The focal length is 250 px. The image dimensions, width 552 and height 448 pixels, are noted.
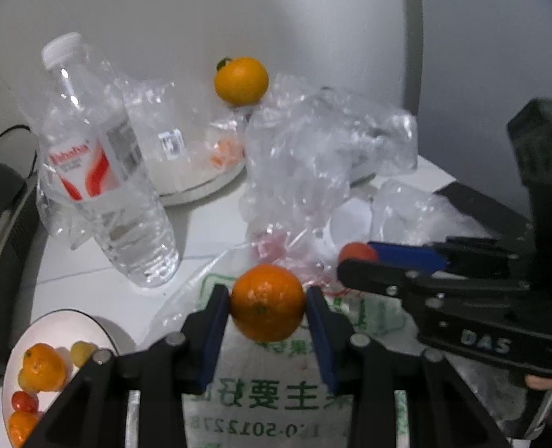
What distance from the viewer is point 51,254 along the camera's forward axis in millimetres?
260

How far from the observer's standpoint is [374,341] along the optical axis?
7.5 cm

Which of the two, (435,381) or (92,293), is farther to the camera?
(92,293)

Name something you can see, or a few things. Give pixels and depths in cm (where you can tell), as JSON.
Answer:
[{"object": "printed bag", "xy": [264, 399], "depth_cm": 14.0}, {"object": "plate", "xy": [46, 325]}, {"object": "mandarin", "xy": [267, 302], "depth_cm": 10.8}]

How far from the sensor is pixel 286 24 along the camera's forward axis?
16.58 inches

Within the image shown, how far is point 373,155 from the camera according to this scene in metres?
0.166

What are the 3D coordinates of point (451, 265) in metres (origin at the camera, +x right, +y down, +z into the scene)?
(0.116, 0.027, 0.134)

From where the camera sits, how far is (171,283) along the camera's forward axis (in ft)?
0.719

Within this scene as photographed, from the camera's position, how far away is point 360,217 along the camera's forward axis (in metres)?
0.189

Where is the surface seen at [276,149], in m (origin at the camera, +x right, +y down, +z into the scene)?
(0.001, -0.054, 0.175)

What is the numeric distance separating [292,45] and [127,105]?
0.416 metres

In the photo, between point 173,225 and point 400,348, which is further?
point 173,225

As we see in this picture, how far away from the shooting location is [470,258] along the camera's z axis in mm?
125

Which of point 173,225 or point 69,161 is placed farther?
point 173,225

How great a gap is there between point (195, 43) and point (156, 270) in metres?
0.434

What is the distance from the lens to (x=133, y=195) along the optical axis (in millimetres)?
164

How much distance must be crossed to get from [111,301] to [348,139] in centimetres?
25.9

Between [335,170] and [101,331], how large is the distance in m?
0.220
